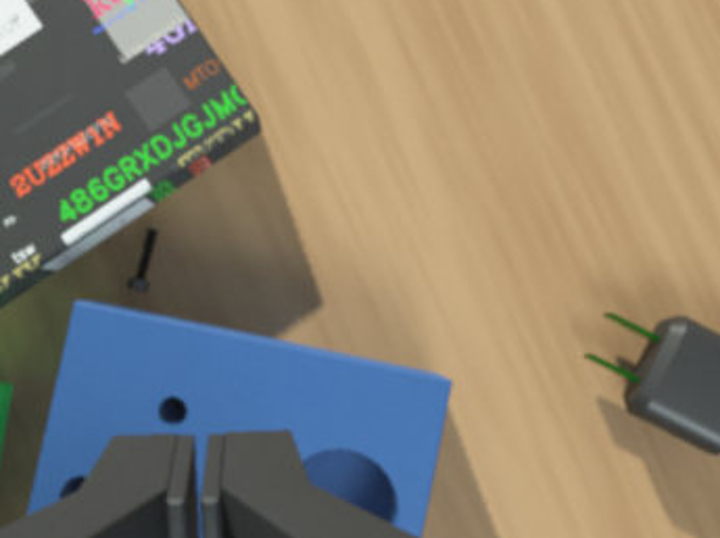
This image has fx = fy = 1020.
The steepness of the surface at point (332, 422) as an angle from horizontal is 0 degrees.
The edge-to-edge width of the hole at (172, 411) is 0.008m.
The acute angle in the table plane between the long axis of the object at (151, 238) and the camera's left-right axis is 76 degrees.
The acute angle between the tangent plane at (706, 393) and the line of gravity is 90 degrees.
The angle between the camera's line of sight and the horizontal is 86 degrees.
